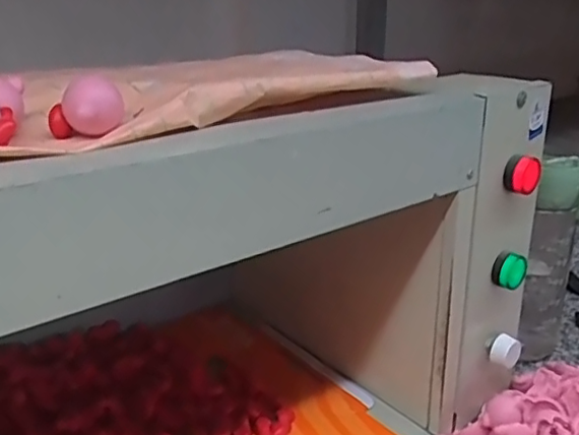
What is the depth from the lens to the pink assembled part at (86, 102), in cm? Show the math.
Edges: (49, 113), (124, 113)
Physical span parallel to the image plane: about 3.7 cm
Span in the image = 124 - 49 = 75 px
Focal length: about 620 px
Depth = focal length * physical span / span in the image = 620 * 3.7 / 75 = 30.6 cm
